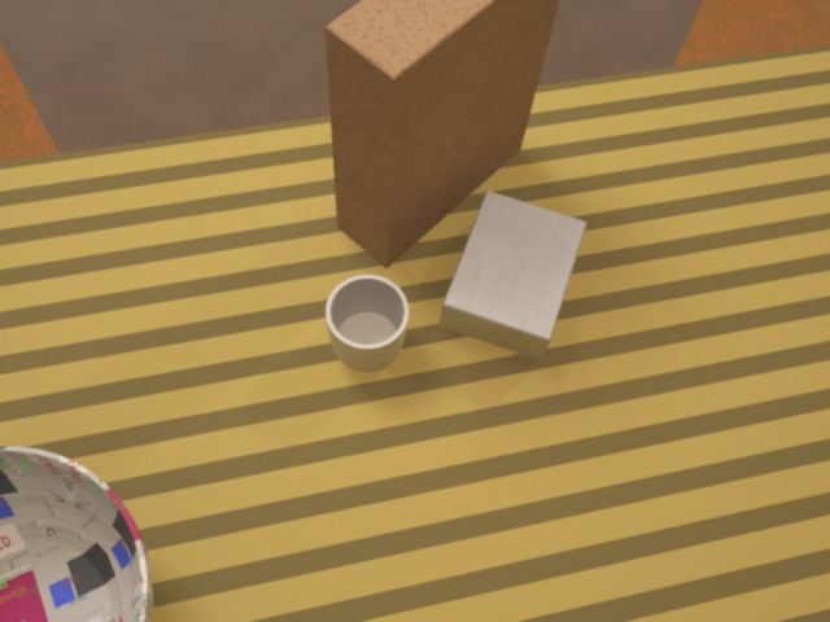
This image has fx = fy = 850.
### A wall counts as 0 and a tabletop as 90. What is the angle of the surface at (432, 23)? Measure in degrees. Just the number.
90

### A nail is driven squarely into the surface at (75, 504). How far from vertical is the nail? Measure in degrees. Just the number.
58

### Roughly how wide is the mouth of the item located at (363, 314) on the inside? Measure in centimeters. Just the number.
4

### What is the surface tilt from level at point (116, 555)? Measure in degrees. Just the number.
51

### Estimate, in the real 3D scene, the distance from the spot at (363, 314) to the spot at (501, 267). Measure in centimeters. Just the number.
8

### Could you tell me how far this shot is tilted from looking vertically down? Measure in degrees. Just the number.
27

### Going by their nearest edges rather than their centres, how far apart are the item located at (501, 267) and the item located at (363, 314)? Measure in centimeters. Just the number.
2

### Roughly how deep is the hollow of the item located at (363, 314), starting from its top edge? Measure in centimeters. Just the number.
3

